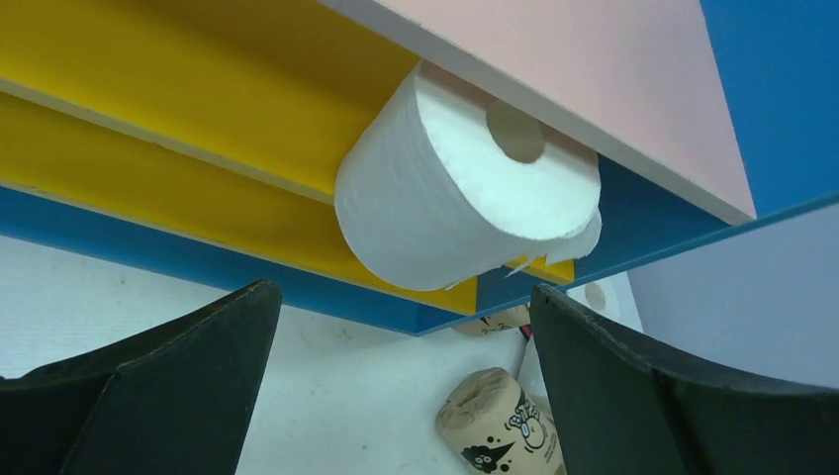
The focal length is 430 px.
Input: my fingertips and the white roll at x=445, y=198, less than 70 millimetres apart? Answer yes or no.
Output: Yes
